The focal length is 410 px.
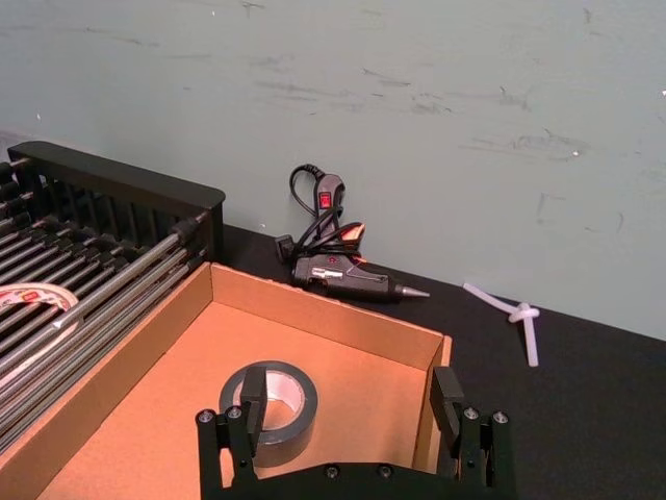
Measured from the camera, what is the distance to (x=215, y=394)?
280 millimetres

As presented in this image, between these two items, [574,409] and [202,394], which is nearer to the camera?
[202,394]

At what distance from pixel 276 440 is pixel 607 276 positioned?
309 mm

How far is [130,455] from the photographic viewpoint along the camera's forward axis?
0.240 metres

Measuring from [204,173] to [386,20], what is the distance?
0.793 ft

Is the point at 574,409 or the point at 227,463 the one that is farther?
the point at 574,409

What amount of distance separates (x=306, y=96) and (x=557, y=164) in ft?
0.703

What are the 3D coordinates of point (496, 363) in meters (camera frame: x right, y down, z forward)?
(0.131, 0.087, 0.332)

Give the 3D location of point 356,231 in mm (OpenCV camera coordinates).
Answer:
(19, -22, 376)

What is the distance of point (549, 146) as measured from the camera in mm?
314

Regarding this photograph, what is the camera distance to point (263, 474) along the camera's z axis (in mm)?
240

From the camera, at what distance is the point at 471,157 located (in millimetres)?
338

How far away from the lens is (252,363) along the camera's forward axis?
0.302 meters

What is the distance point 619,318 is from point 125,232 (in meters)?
0.464

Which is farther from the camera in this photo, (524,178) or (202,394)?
(524,178)

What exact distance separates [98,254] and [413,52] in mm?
323

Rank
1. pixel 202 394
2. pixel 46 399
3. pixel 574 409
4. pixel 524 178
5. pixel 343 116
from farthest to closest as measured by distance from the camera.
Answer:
pixel 343 116, pixel 524 178, pixel 574 409, pixel 202 394, pixel 46 399

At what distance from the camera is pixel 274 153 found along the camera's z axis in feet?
1.310

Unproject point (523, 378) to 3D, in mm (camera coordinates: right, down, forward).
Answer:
(148, 97, 321)

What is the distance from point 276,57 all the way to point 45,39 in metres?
0.267

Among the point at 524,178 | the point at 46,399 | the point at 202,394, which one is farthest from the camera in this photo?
the point at 524,178

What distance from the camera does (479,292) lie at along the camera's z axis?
39.8 centimetres

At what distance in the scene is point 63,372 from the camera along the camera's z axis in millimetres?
226
